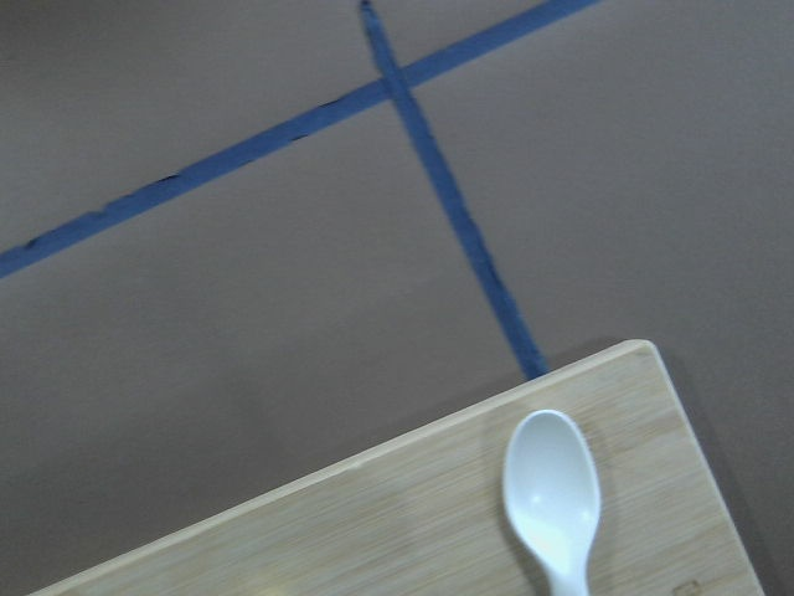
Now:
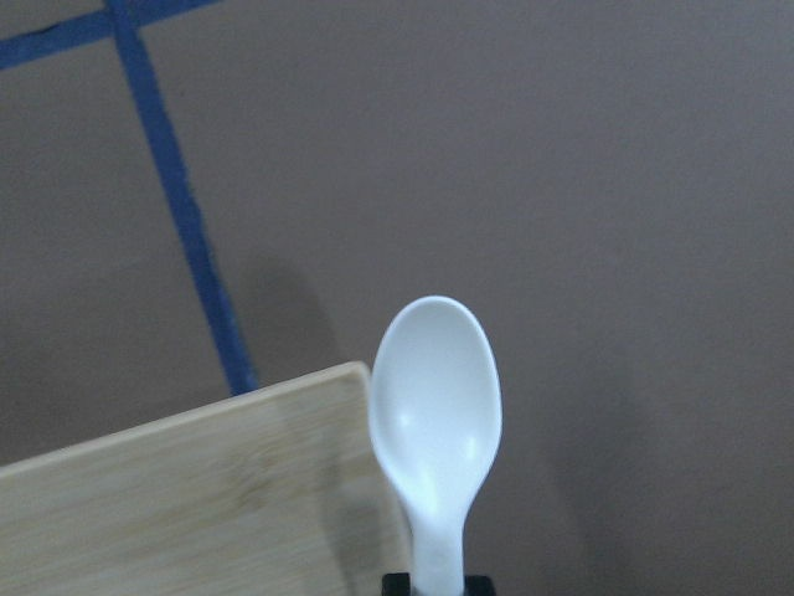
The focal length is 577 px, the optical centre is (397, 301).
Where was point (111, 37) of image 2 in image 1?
[389, 99]
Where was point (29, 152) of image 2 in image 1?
[336, 199]
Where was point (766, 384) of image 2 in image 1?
out of view
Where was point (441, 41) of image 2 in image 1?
[658, 63]
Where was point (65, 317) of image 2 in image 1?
[382, 329]
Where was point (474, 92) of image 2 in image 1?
[693, 101]
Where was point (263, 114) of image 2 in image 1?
[519, 144]
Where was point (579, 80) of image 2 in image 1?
[781, 79]
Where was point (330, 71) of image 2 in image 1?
[569, 101]
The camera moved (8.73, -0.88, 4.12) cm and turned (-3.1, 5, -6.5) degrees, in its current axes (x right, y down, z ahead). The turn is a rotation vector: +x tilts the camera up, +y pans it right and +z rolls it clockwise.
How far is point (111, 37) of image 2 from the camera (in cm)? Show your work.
In image 1: (389, 99)
Lens distortion: small
With the camera's turn undone = (389, 99) rotated by (3.1, -5, 6.5) degrees = (363, 60)
Parallax in x = 363 - 111 = 252 px
Pixels from centre = 363 - 397 = -34 px
Depth = (focal length · move right - pixels from centre · move ahead) / parallax = (577 · 8.73 - (-34) · 4.12) / 252 = (5037.21 - (-140.08)) / 252 = 5177.29 / 252 = 20.5 cm
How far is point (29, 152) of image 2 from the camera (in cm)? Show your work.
In image 1: (336, 199)
Lens distortion: small
With the camera's turn undone = (336, 199) rotated by (3.1, -5, 6.5) degrees = (298, 156)
Parallax in x = 298 - 29 = 269 px
Pixels from centre = 298 - 397 = -99 px
Depth = (focal length · move right - pixels from centre · move ahead) / parallax = (577 · 8.73 - (-99) · 4.12) / 269 = (5037.21 - (-407.88)) / 269 = 5445.09 / 269 = 20.2 cm
